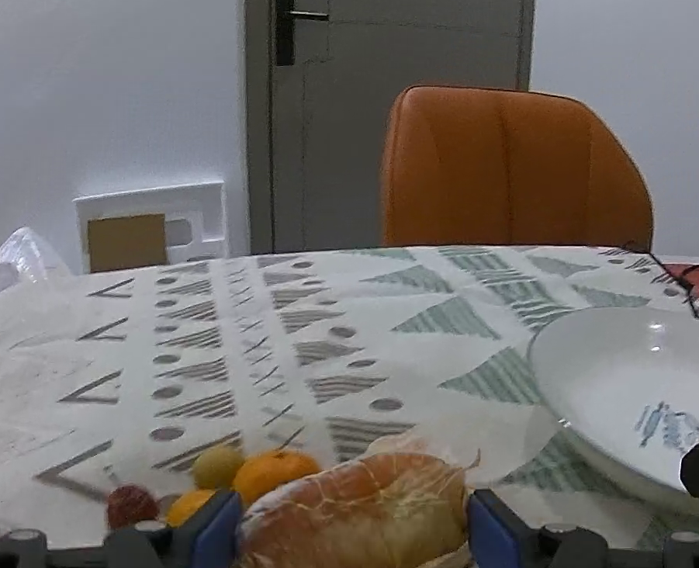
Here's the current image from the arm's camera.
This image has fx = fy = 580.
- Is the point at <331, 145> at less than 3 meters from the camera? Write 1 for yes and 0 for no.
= 1
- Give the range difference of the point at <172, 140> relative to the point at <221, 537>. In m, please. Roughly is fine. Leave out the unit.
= 1.50
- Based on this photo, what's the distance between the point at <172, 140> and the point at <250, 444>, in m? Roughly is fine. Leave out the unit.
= 1.50
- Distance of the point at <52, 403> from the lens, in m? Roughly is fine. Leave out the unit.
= 0.33
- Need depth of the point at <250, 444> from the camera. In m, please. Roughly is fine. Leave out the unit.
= 0.29
